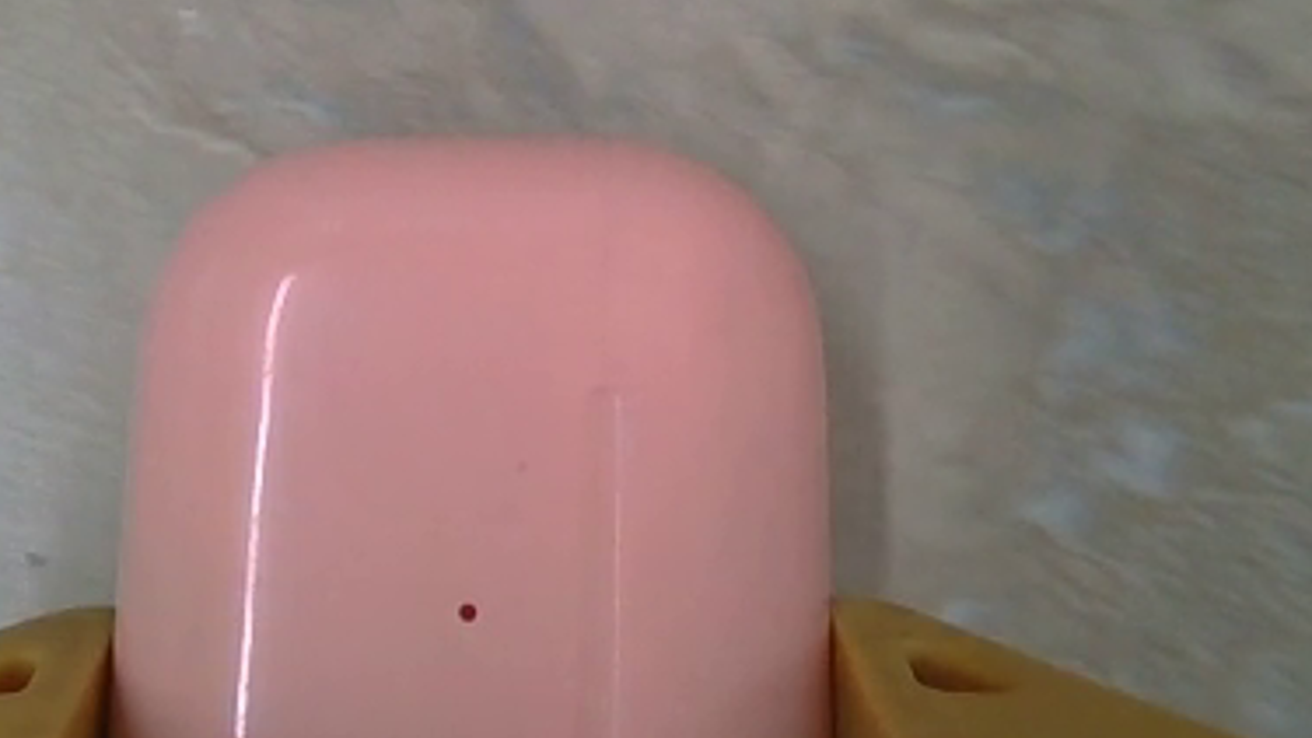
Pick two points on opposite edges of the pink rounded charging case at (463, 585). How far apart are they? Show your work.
Real size ≈ 4.3 cm
Opposite edges: (120, 585), (827, 585)
Size in the image = 827 - 120 = 707 px
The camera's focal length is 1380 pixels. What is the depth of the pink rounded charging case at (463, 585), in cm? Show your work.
Depth = focal length × real size / size in the image = 1380 × 4.3 / 707 = 8.4 cm
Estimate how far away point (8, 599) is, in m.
0.10
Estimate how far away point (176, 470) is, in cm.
8.3
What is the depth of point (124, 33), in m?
0.11
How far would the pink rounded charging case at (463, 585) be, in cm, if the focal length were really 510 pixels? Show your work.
Depth = focal length × real size / size in the image = 510 × 4.3 / 707 = 3.1 cm
